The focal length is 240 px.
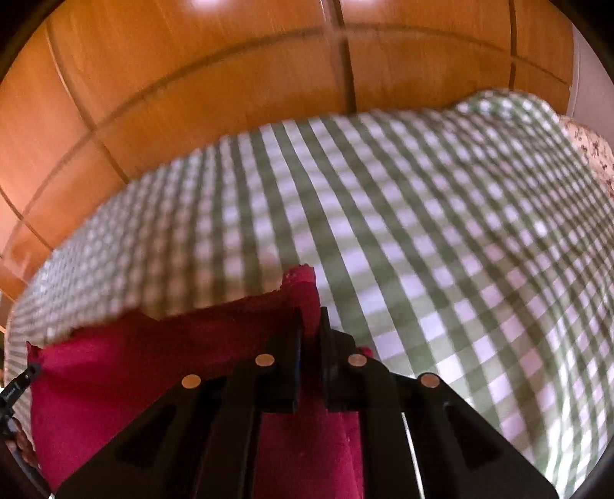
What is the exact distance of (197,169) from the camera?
0.273 m

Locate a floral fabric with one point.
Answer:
[591,150]

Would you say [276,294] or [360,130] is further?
[360,130]

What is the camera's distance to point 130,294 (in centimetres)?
18.2

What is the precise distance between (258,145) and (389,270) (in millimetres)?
192

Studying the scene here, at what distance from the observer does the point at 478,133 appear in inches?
8.63

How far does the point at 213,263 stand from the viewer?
0.185 metres

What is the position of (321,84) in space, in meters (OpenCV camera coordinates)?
(0.024, -0.249, 0.272)

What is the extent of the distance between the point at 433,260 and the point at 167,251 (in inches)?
9.01

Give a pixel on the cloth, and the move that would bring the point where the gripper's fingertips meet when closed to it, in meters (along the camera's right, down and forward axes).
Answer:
(135, 369), offset (-0.133, 0.049, 0.007)

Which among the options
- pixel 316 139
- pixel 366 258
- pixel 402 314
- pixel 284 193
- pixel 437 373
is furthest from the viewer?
pixel 316 139

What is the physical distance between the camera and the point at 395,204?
0.185 meters

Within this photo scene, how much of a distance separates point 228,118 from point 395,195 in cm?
25.8

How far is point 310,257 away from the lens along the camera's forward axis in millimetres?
166

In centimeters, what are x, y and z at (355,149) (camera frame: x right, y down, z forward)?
(5.1, -11.1, 22.0)

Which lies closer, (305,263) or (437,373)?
(437,373)

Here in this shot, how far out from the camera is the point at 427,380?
6.3 cm

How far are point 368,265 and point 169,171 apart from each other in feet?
0.977

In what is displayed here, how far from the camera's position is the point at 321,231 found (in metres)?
0.173
